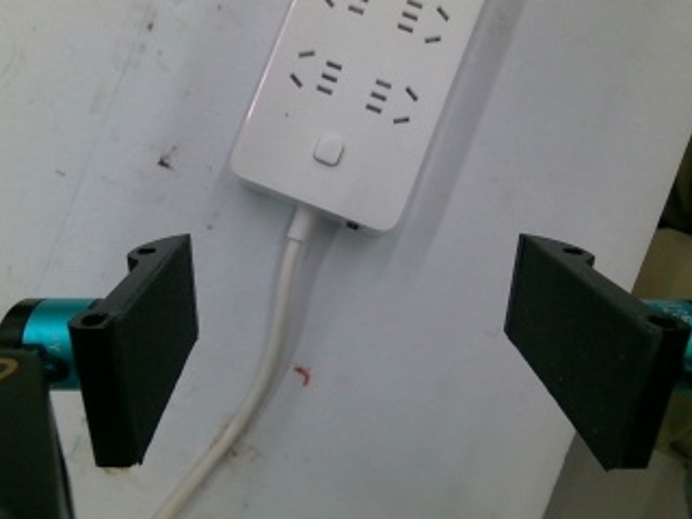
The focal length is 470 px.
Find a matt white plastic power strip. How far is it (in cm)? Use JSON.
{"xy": [336, 135], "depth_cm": 22.4}
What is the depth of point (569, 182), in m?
0.250
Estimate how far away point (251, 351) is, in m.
0.252
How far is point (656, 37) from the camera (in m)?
0.250
